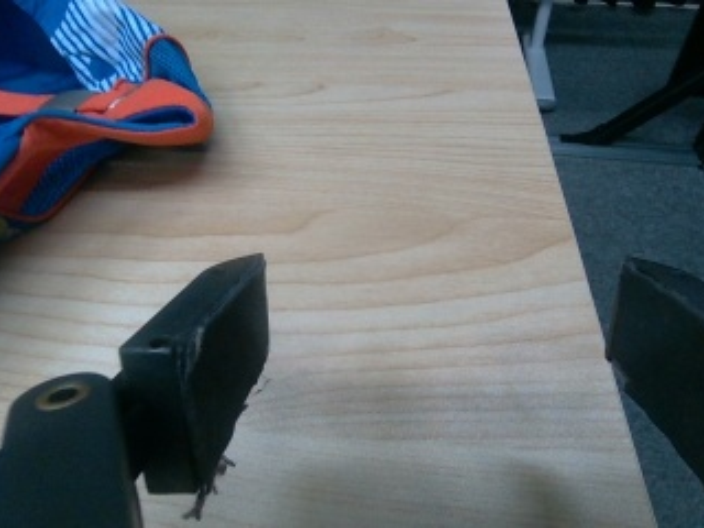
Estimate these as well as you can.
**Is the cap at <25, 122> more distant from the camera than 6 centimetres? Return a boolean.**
True

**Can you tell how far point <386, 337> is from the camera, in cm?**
Looks like 14.1 centimetres.

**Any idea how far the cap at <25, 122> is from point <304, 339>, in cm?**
About 10.3 centimetres apart.

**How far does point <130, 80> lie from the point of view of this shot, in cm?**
Somewhere near 21.5 centimetres.

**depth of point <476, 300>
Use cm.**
Estimated at 14.8 centimetres.

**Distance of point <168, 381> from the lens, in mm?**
I'd estimate 67 millimetres.

